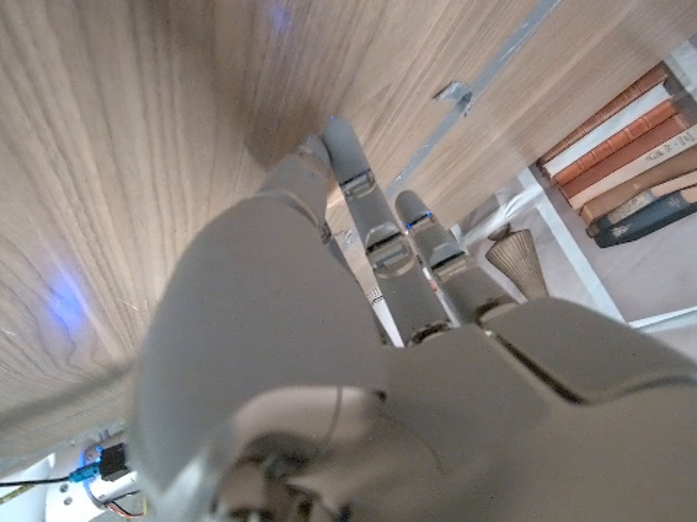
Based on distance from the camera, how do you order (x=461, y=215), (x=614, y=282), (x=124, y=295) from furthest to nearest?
(x=461, y=215)
(x=614, y=282)
(x=124, y=295)

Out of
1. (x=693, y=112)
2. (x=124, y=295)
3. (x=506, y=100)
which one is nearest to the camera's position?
(x=124, y=295)

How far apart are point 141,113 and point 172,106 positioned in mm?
12

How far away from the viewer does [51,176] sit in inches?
4.76

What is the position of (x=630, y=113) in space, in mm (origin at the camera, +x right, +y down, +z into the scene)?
(303, -146, 384)

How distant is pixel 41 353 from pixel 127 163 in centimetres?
22.1

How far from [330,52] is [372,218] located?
7.1 centimetres

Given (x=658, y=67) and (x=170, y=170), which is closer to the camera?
(x=170, y=170)

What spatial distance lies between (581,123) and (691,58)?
8.9cm

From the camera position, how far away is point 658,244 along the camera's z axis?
0.39 m

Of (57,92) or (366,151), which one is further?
(366,151)

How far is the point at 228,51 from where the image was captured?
0.12 m

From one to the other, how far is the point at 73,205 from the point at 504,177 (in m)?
0.47

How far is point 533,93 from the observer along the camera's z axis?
0.28m

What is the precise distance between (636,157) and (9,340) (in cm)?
60.3

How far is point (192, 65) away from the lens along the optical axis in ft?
0.38

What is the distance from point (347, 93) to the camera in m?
0.17

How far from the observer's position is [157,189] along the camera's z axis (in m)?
0.16

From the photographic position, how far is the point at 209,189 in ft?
0.58

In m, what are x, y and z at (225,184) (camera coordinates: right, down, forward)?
(-0.071, -0.040, 0.180)

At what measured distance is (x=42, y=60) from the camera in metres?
0.09

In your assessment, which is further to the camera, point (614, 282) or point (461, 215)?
point (461, 215)

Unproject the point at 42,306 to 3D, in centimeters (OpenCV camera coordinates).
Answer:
(-19.9, 2.7, 19.2)
